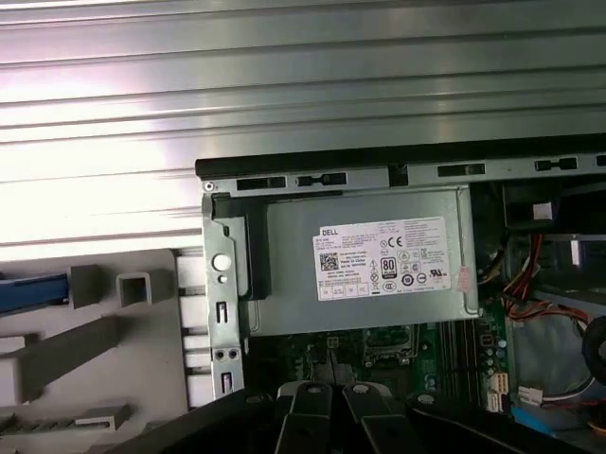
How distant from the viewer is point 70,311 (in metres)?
0.362

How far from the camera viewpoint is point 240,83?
0.377 m

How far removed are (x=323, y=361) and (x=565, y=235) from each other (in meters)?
0.231

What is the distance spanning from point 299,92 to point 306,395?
32.8cm

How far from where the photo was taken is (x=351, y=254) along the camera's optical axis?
21.6 cm

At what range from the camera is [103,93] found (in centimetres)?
37.5

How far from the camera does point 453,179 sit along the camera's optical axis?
0.209 metres

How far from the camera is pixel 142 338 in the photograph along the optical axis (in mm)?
365

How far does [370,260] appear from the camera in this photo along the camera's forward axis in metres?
0.216

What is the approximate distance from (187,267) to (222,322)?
0.614 ft

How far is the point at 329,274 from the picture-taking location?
21.5 cm

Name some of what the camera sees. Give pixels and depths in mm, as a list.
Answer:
- grey fixture (115, 331): 362 mm
- light-blue rail (33, 292): 289 mm

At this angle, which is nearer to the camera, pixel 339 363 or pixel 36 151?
pixel 339 363

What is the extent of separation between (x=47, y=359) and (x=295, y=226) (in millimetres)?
201

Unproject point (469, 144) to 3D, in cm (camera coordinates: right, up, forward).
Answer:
(9.3, 4.9, 20.8)

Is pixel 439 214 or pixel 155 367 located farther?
pixel 155 367

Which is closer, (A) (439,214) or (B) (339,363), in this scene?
(A) (439,214)

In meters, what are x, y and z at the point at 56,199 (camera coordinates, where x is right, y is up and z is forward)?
(-0.248, 0.033, 0.372)
